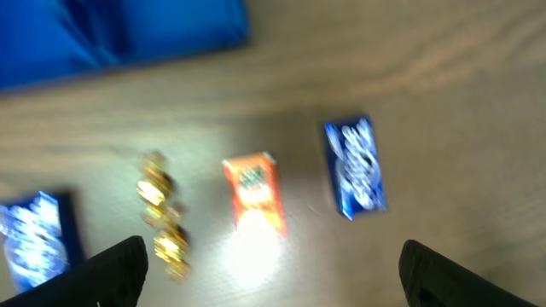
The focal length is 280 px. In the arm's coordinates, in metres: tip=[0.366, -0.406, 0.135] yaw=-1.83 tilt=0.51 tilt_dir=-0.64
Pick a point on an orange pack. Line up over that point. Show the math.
Orange pack: at (253, 192)
Where the gripper would land: (245, 201)
Gap right in the picture ≈ 0.005 m
Gap up in the picture ≈ 0.007 m
Picture right, in the arm's axes = (cos(yaw), sin(yaw)) = (cos(-1.83), sin(-1.83)) = (-0.256, -0.967)
Picture up, in the arm's axes = (-sin(yaw), cos(yaw)) = (0.967, -0.256)
Move = gap right * picture right + gap up * picture up = 0.005 * (-0.256, -0.967) + 0.007 * (0.967, -0.256) = (0.005, -0.007) m
Target = tip + move = (0.366, -0.406) + (0.005, -0.007) = (0.371, -0.413) m
Distance to move = sqrt(0.005^2 + (-0.007)^2) = 0.009 m
Lined up before the move (within 0.02 m)? 0.009 < 0.02, so yes
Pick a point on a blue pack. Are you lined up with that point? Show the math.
Blue pack: at (356, 166)
Where the gripper would land: (245, 201)
Gap right in the picture ≈ 0.082 m
Gap up in the picture ≈ 0.028 m
Picture right, in the arm's axes = (cos(yaw), sin(yaw)) = (cos(-1.83), sin(-1.83)) = (-0.256, -0.967)
Picture up, in the arm's axes = (-sin(yaw), cos(yaw)) = (0.967, -0.256)
Move = gap right * picture right + gap up * picture up = 0.082 * (-0.256, -0.967) + 0.028 * (0.967, -0.256) = (0.006, -0.086) m
Target = tip + move = (0.366, -0.406) + (0.006, -0.086) = (0.372, -0.492) m
Distance to move = sqrt(0.006^2 + (-0.086)^2) = 0.086 m
Lined up (within 0.02 m)? 0.086 >= 0.02, so no
